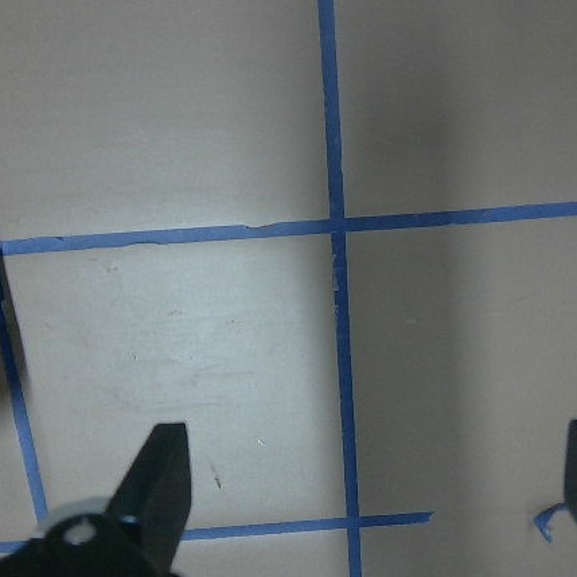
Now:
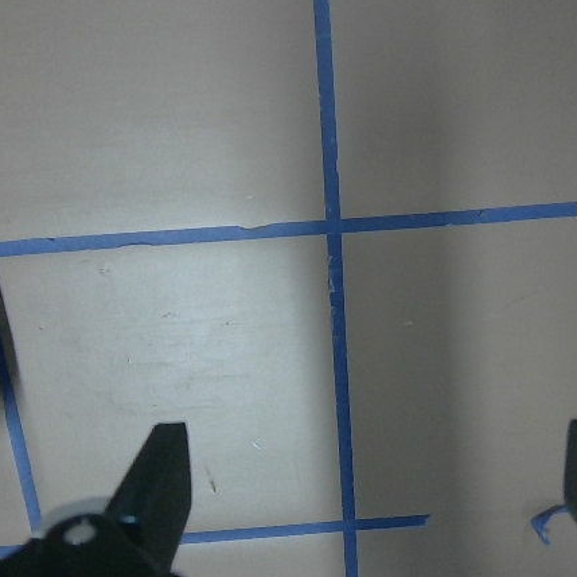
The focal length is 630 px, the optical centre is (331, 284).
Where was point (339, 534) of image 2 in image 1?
[343, 531]
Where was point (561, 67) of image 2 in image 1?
[563, 69]
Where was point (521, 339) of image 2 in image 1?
[523, 338]
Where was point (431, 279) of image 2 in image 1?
[434, 277]
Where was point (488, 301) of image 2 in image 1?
[491, 300]
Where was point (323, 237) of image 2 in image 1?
[327, 236]
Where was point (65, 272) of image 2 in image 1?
[73, 270]
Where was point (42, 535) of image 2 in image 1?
on the gripper
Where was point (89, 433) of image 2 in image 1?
[96, 430]
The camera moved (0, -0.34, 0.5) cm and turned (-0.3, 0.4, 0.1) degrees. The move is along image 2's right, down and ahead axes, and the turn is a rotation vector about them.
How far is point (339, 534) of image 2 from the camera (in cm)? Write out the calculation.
In image 1: (343, 531)
Lens distortion: small
Without the rotation = (343, 531) rotated by (0.3, -0.4, -0.1) degrees = (339, 527)
Parallax in y = 527 - 534 = -7 px, too small to triangulate
Estimated depth: about 48.6 cm
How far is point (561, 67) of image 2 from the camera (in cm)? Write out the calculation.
In image 1: (563, 69)
Lens distortion: small
Without the rotation = (563, 69) rotated by (0.3, -0.4, -0.1) degrees = (558, 65)
Parallax in x = 558 - 561 = -3 px, too small to triangulate
Estimated depth: about 39.7 cm
